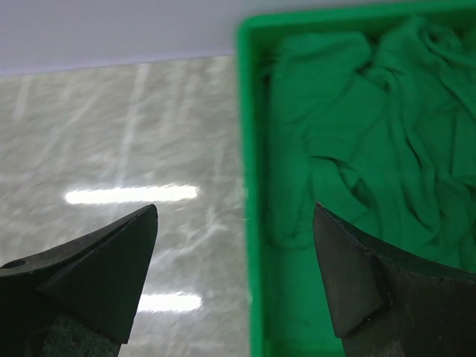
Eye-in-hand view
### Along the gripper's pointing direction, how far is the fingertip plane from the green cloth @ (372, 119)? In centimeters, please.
15.6 cm

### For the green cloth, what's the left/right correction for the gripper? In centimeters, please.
right: 13.7 cm

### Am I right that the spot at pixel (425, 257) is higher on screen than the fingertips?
no

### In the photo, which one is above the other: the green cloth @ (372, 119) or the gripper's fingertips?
the green cloth @ (372, 119)

